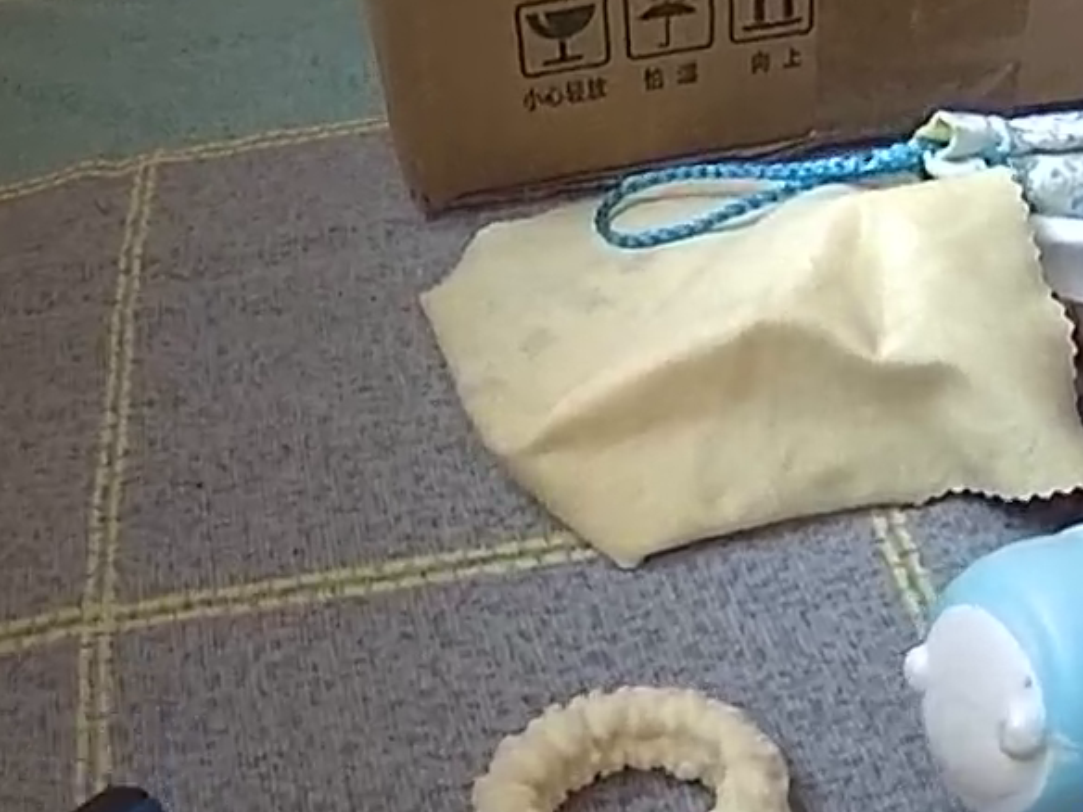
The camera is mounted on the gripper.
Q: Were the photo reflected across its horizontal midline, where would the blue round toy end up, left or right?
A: right
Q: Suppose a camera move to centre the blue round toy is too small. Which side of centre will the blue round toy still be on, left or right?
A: right
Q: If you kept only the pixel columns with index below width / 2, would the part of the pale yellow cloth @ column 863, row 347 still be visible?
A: no
